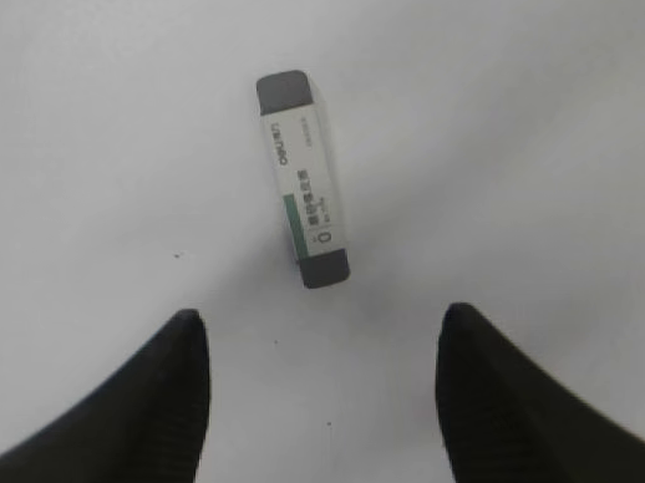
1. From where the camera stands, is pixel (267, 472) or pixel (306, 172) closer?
Pixel (306, 172)
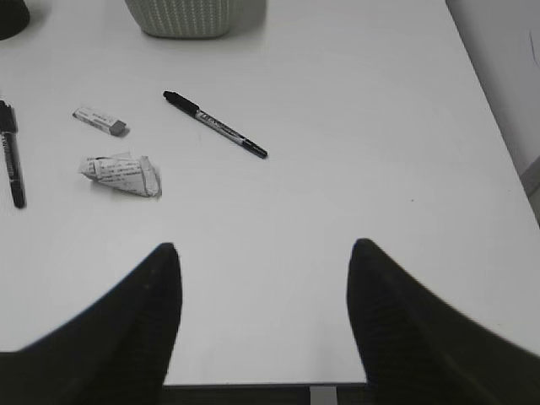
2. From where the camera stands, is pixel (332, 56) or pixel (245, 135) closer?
Pixel (245, 135)
